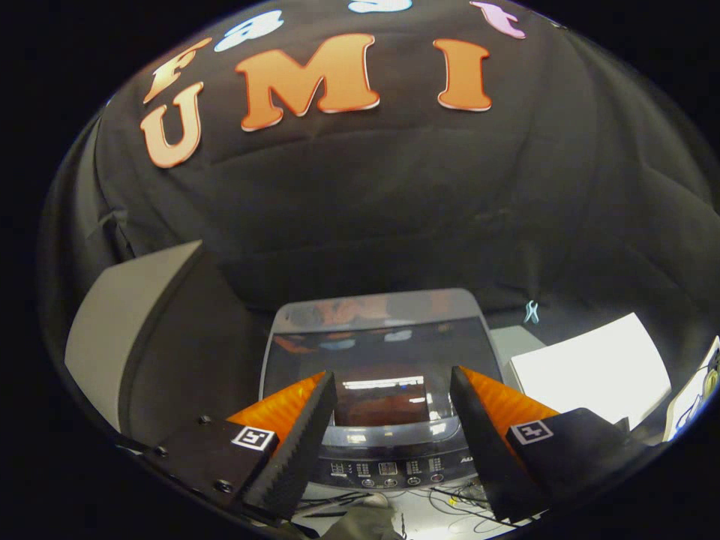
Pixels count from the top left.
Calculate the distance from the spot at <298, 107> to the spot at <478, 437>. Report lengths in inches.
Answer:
28.2 inches
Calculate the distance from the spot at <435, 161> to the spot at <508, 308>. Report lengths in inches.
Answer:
35.6 inches
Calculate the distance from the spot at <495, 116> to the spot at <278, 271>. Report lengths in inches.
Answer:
35.8 inches
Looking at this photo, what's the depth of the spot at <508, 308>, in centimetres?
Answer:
103.2 centimetres
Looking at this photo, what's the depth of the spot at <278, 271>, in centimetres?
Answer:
81.8 centimetres
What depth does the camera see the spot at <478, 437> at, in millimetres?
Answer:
73 millimetres
